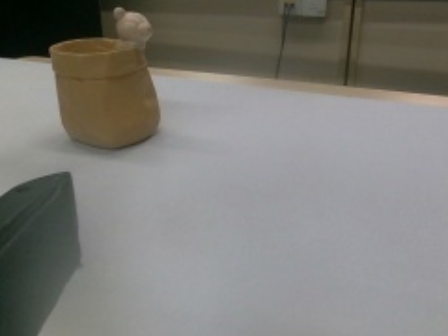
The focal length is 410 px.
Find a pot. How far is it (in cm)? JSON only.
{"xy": [103, 88], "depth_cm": 31.2}
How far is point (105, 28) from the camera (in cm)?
177.3
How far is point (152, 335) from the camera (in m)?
0.174
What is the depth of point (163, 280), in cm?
20.2
